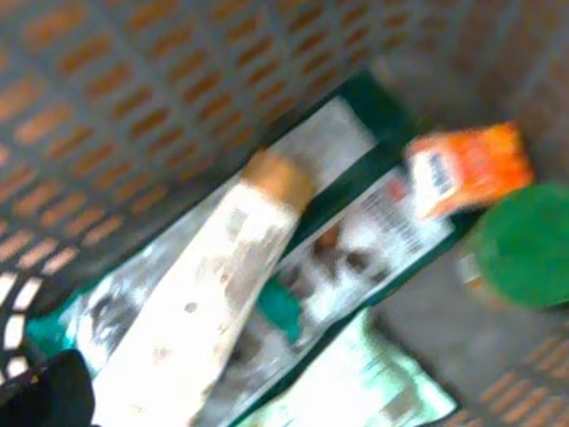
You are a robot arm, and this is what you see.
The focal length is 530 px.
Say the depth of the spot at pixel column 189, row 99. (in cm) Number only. 28.8
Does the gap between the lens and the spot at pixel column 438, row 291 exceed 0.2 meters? yes
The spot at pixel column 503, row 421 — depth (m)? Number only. 0.274
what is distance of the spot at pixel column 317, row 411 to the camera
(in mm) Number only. 321
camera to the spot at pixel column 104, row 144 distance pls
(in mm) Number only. 285
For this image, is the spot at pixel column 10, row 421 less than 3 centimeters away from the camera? no
